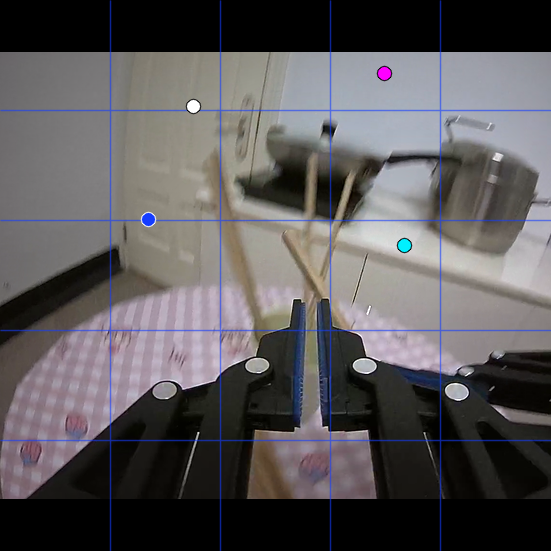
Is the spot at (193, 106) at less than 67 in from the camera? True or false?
true
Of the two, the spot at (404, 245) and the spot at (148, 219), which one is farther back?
spot at (148, 219)
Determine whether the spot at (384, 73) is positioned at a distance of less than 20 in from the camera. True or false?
false
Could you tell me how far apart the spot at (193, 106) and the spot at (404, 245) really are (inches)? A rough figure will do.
40
